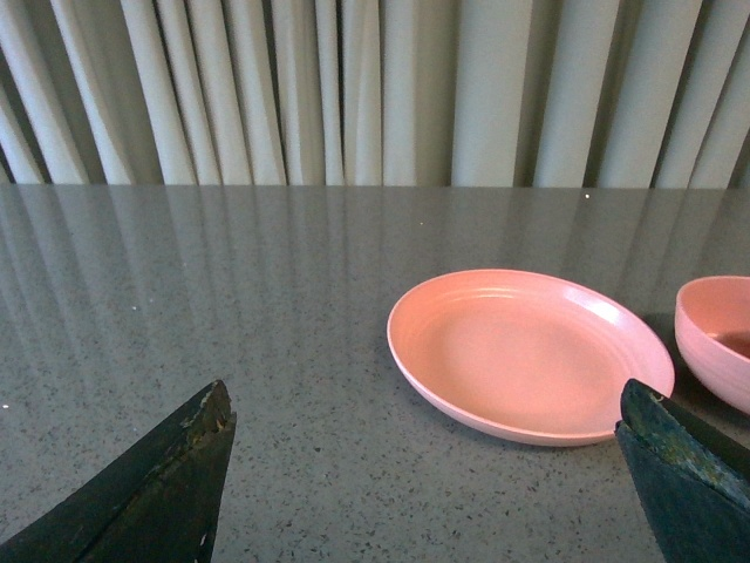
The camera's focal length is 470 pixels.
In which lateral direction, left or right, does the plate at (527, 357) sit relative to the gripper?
right

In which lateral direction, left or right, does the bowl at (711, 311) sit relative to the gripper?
right

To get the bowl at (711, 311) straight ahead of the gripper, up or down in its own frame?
down

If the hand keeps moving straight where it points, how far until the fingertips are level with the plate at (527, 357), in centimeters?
20.1 centimeters

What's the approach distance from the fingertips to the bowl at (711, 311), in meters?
0.222 meters

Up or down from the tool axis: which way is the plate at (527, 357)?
down

